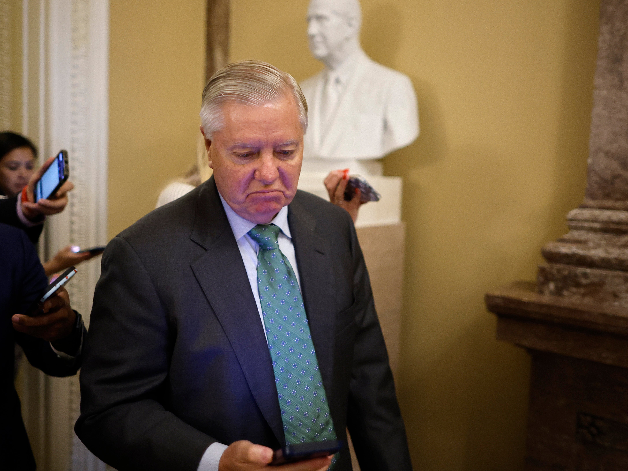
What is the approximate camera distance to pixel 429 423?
2980 millimetres

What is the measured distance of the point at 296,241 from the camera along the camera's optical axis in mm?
1199

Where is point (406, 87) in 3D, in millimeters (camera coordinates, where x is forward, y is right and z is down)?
(2658, 497, -794)

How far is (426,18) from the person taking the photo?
2.88 metres

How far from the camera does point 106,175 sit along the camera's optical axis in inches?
106

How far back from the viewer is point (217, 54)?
3611mm

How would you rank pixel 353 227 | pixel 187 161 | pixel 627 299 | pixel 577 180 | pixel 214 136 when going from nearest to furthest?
pixel 214 136
pixel 353 227
pixel 627 299
pixel 577 180
pixel 187 161

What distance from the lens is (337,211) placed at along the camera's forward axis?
4.47ft

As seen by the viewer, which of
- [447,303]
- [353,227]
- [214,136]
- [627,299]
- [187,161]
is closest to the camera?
[214,136]

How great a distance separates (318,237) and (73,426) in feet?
6.97

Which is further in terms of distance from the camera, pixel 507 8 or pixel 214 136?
pixel 507 8

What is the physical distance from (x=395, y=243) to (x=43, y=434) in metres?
2.10

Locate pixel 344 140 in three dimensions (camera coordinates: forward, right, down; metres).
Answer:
(2.66, 0.16, -0.51)

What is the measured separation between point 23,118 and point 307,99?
1.46 m

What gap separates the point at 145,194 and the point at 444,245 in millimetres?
1897

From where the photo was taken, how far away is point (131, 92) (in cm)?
304

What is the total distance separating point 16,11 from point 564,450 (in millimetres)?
3137

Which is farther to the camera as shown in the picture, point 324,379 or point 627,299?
point 627,299

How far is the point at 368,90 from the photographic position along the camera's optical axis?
8.76ft

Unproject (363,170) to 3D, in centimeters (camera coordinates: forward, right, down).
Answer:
(271, 27, -35)

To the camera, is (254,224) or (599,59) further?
(599,59)

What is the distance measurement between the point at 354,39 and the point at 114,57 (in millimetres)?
1423

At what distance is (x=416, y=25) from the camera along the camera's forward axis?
2.93 meters
